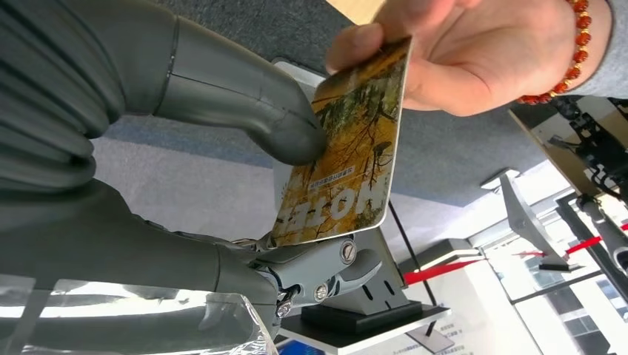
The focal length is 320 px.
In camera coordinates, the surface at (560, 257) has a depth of 9.9 feet.
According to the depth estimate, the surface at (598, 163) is 5.4 feet from the camera.
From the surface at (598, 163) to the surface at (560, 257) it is 6.0 feet.
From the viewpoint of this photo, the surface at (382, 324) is 3.0 feet away.
